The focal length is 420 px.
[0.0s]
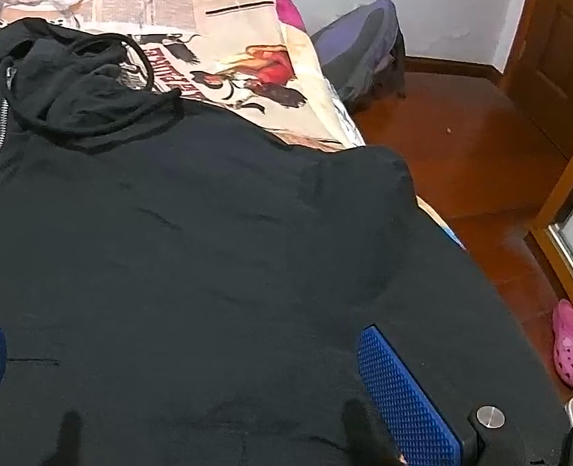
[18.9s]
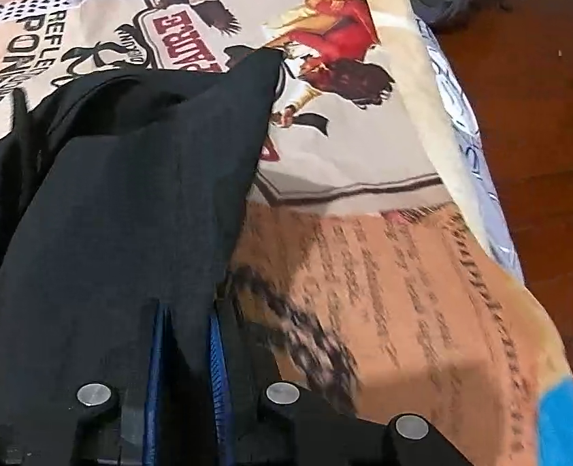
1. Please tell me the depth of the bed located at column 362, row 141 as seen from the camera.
308 mm.
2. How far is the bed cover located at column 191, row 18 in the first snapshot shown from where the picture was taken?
591 mm.
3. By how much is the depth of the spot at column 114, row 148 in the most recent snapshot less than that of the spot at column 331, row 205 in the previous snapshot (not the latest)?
96 mm.
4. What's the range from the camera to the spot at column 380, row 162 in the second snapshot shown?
298 mm.
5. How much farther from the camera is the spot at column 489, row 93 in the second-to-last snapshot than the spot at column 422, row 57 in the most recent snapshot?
1417 mm.
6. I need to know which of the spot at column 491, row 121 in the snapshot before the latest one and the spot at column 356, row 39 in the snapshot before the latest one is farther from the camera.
The spot at column 491, row 121 in the snapshot before the latest one.
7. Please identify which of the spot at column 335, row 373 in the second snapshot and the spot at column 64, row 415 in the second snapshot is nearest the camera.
The spot at column 64, row 415 in the second snapshot.
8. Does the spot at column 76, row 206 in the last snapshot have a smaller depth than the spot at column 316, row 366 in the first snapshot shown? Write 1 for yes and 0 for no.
1
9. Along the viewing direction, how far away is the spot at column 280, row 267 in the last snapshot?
191 mm.
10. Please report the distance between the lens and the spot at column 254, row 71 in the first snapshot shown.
552 mm.
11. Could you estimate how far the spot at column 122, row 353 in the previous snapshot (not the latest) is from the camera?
172 mm.
